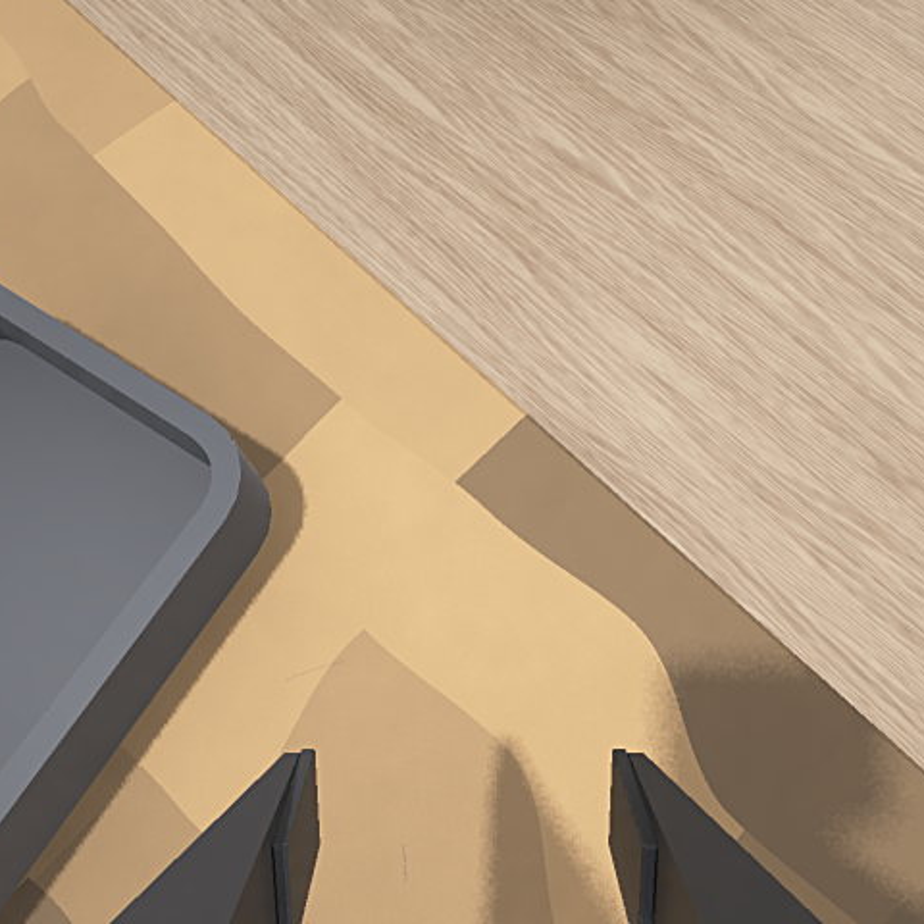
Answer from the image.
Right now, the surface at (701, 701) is 5.5 inches from the gripper tips.
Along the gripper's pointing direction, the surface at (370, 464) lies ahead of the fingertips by 6.0 inches.
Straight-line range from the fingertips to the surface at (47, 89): 12.5 inches.
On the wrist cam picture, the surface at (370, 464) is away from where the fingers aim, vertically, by 0.6 inches up.
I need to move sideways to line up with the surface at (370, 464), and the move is 1.2 inches to the left.
